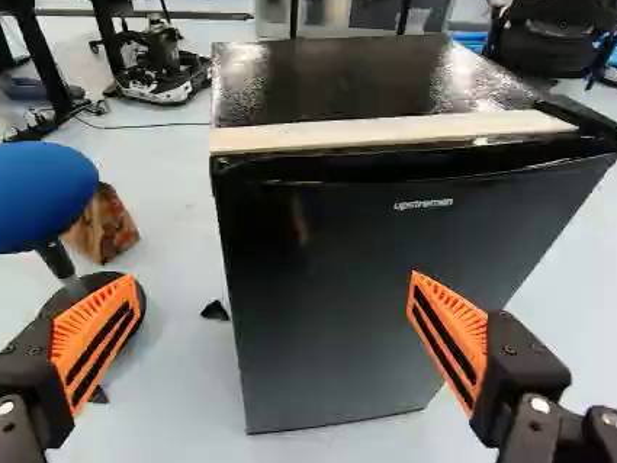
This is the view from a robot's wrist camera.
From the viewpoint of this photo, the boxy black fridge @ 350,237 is 0.42 meters away.
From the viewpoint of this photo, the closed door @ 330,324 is 0.55 meters away.
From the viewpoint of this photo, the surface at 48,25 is 3.50 meters away.
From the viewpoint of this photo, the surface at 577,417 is 0.12 meters away.
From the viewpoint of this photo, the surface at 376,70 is 0.51 meters away.
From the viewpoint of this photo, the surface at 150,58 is 2.08 meters away.
